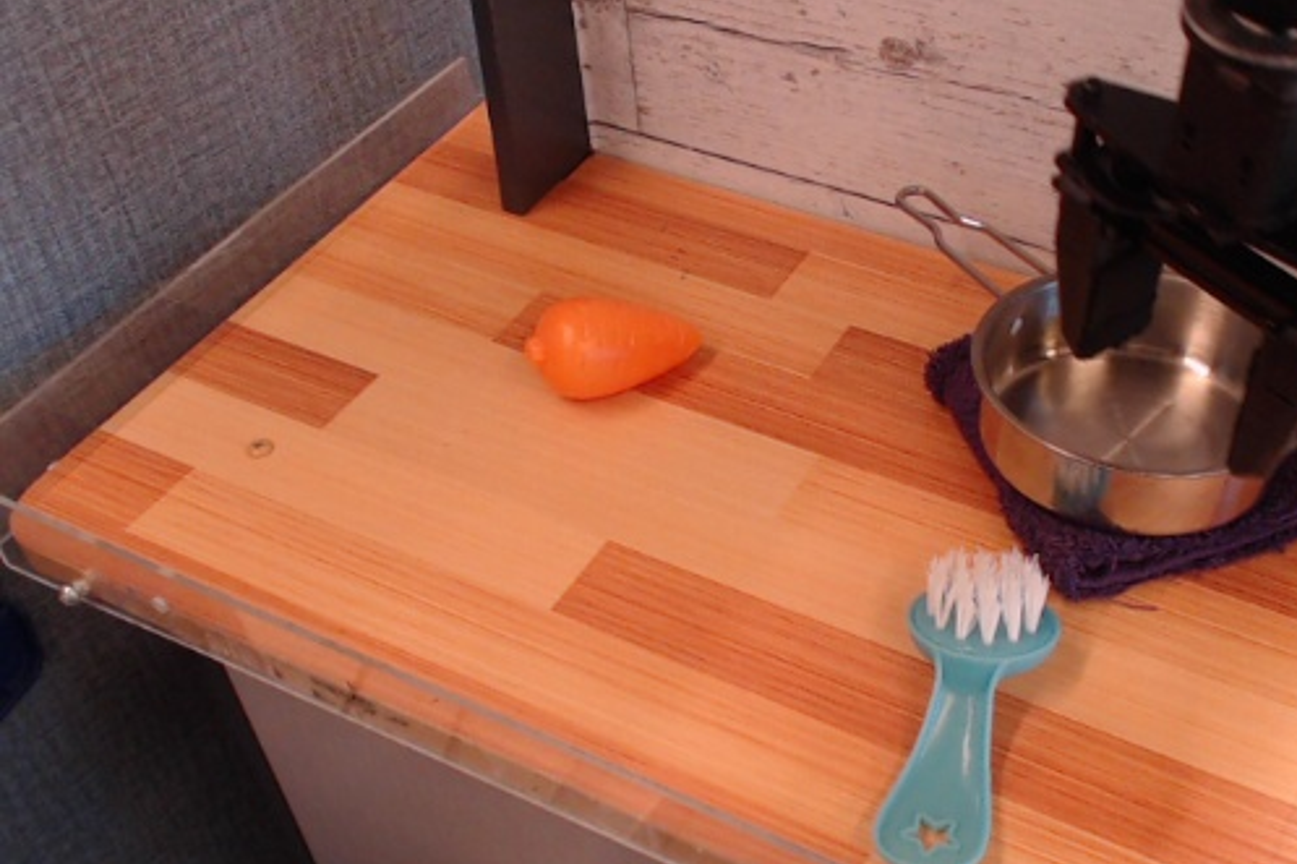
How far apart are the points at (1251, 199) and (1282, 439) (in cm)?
5.9
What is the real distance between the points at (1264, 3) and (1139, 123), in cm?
6.1
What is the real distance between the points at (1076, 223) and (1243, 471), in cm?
7.3
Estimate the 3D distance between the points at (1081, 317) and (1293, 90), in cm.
9.7
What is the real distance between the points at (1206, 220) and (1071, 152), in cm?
5.5
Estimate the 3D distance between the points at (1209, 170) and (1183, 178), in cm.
0.9
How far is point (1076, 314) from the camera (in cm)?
40.6
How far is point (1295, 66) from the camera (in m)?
0.313
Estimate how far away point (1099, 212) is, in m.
0.379
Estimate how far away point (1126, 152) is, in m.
0.369
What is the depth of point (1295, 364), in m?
0.350
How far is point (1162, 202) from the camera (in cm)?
38.2
